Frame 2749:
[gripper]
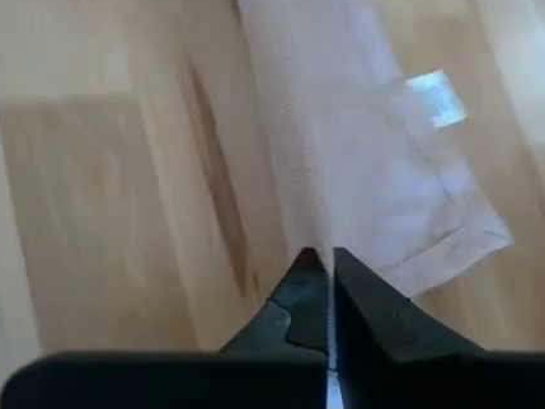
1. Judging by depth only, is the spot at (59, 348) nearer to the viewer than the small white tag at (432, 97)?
yes
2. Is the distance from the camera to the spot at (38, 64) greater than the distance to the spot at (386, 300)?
yes
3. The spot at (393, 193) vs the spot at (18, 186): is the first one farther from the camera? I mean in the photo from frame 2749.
yes
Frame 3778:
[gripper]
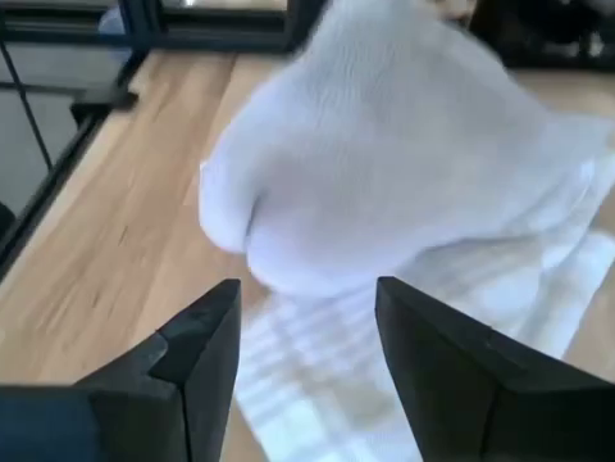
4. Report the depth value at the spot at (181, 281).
approx. 0.254 meters
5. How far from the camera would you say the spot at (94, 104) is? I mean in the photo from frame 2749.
approx. 0.146 meters
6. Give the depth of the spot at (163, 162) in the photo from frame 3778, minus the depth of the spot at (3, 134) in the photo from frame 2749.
0.190 meters
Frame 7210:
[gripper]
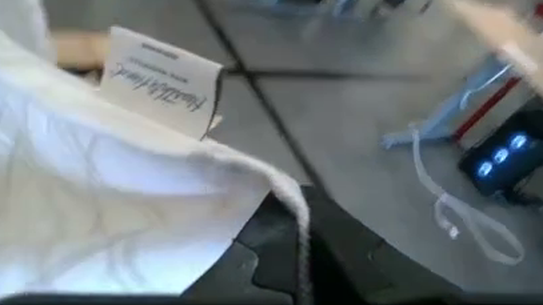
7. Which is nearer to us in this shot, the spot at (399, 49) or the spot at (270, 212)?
the spot at (270, 212)
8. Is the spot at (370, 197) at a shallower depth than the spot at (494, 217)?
yes
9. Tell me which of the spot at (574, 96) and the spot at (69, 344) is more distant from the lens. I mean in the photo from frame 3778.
the spot at (574, 96)
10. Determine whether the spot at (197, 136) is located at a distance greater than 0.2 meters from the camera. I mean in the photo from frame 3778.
yes
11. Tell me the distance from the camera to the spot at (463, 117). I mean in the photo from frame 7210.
approx. 2.898 meters
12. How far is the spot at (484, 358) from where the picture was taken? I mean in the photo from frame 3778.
approx. 0.067 meters
